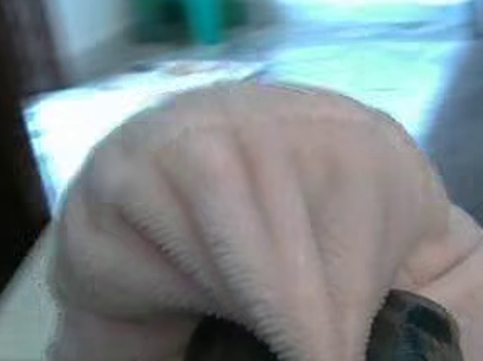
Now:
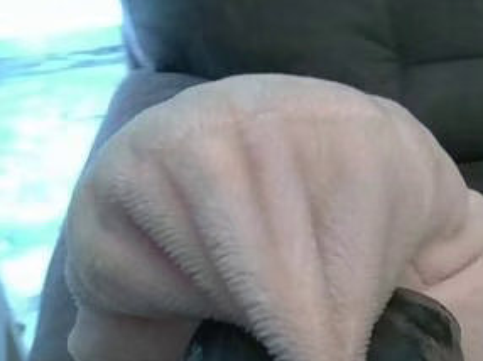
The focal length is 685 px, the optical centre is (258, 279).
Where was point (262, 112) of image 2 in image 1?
moved
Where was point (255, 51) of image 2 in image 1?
out of view
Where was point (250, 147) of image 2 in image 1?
moved
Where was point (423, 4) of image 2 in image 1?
out of view
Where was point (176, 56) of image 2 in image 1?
out of view
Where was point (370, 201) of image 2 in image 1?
moved
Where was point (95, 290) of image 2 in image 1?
on the gripper
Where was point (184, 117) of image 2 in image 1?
moved
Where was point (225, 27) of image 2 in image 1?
out of view
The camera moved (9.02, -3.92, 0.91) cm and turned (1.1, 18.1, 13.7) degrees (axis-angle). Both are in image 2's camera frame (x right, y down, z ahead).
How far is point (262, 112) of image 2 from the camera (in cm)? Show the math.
Same point in image 1: it moved, so can't triangulate
Depth ≈ 8.5 cm
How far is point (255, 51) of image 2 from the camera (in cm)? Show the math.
Same point in image 1: out of view, so can't triangulate
Depth ≈ 78.2 cm
